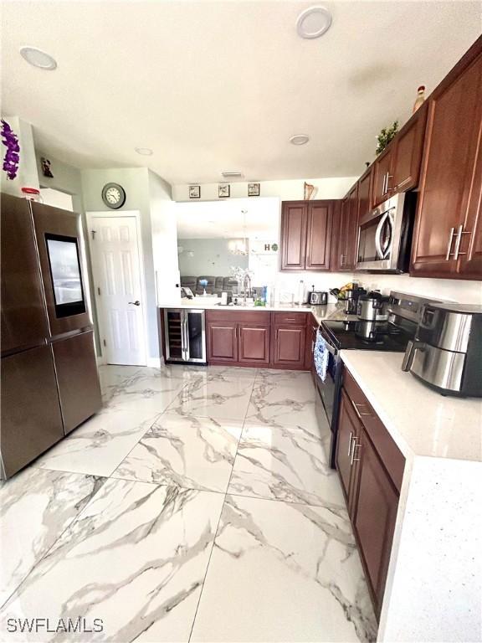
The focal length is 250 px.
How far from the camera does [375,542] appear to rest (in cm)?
99

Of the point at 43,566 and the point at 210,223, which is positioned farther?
the point at 210,223

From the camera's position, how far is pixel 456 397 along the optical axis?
98cm

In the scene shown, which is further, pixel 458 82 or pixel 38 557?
pixel 38 557

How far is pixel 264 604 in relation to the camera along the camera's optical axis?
109cm

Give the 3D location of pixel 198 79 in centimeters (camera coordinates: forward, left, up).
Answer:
(169, 28, 163)

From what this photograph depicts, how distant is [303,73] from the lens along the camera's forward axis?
5.34ft

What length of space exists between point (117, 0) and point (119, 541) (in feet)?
8.93

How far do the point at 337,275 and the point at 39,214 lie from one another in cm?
350

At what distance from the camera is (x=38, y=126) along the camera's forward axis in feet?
7.50

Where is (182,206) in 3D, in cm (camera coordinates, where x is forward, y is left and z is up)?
(452, 105, 207)

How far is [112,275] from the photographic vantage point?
11.6 ft

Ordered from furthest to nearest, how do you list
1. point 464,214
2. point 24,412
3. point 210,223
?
point 210,223
point 24,412
point 464,214

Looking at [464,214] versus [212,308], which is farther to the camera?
[212,308]

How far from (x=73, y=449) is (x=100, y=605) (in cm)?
124

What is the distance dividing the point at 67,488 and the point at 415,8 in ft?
11.0

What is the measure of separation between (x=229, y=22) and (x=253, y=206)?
3275mm

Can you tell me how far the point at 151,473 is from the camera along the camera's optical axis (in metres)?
1.79

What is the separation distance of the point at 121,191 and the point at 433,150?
339 cm

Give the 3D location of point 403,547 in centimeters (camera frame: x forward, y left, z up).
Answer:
(74, -48, -67)

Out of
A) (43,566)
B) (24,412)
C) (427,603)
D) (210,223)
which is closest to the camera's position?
(427,603)

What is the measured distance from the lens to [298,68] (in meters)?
1.59

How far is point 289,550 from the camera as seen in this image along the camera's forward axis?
129 centimetres
